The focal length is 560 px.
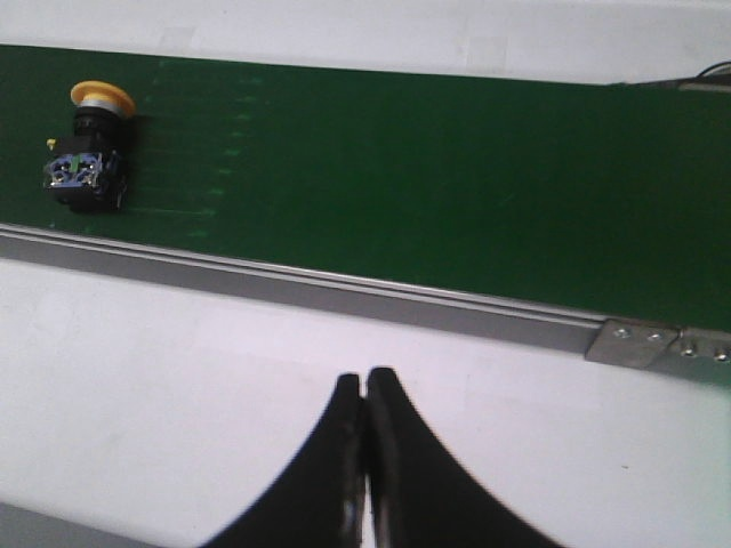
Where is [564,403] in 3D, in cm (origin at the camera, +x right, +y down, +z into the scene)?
(12.1, 8.5, 33.7)

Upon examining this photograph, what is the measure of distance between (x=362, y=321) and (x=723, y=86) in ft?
0.86

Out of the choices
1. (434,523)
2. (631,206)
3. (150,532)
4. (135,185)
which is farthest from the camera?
(135,185)

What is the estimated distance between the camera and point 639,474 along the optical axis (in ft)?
1.03

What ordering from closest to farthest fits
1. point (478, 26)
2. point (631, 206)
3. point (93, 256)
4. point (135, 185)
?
1. point (631, 206)
2. point (135, 185)
3. point (93, 256)
4. point (478, 26)

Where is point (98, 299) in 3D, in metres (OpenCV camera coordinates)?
(-0.193, 0.029, 0.416)

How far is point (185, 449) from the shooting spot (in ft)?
1.17

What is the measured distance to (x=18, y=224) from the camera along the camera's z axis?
36.9 cm

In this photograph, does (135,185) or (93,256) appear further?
(93,256)

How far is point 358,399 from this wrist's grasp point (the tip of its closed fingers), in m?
0.02

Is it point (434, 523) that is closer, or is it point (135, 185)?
point (434, 523)

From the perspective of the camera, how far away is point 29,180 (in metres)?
0.38

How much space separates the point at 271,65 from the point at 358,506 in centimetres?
36.6

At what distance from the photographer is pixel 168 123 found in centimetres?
38.6

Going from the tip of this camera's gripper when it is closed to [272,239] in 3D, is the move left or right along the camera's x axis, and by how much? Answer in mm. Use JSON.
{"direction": "left", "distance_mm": 56}

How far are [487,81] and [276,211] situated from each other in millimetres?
157

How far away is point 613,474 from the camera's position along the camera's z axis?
316 mm

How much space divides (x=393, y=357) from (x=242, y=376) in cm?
10.1

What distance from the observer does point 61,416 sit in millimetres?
378

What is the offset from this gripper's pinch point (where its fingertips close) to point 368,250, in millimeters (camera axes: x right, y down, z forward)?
(1, -38, 205)

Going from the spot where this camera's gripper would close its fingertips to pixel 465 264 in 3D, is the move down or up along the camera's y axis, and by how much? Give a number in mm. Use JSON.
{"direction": "up", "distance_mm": 30}

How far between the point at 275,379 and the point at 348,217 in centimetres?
12.1

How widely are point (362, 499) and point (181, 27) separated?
54.3cm

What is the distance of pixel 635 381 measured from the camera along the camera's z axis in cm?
33.6

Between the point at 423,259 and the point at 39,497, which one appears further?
the point at 39,497

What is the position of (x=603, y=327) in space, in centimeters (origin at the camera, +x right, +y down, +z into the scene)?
(12.5, 3.4, 29.2)

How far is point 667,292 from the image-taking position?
0.29 metres
